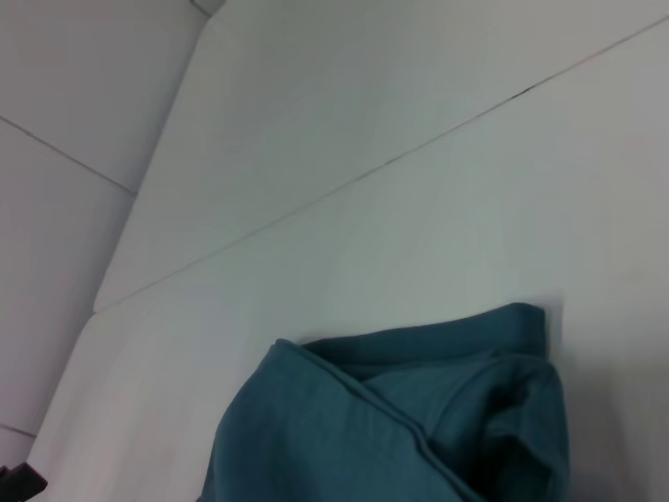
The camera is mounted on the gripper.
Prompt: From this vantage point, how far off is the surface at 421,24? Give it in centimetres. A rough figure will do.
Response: Its depth is about 53 centimetres.

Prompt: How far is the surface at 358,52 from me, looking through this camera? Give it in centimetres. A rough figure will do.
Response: Approximately 61 centimetres.

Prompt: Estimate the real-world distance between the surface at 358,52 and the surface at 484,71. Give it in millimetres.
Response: My estimate is 204 millimetres.

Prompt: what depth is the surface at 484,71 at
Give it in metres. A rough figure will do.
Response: The depth is 0.43 metres.

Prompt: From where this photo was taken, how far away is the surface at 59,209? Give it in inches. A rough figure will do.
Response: Looks like 37 inches.

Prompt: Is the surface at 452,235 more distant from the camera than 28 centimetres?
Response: yes

